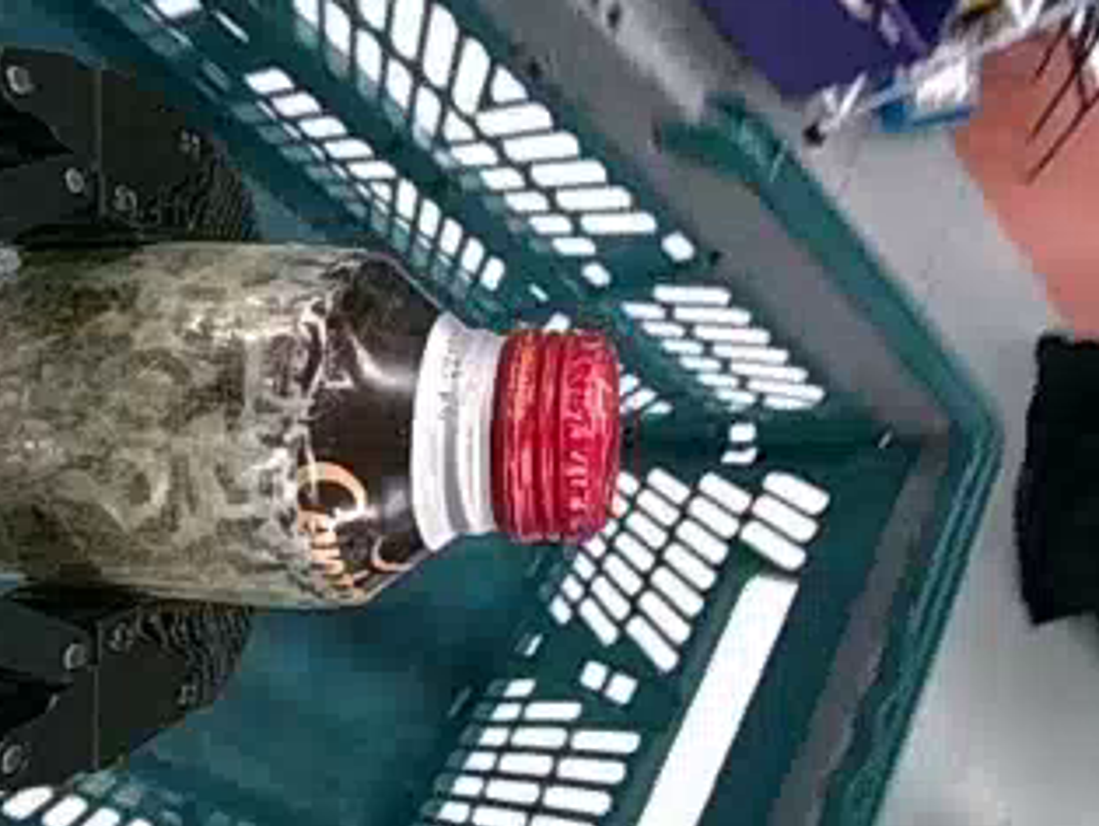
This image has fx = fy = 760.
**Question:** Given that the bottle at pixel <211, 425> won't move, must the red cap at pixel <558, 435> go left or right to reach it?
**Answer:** Left

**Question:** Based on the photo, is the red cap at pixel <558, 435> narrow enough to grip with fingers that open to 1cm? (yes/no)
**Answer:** No

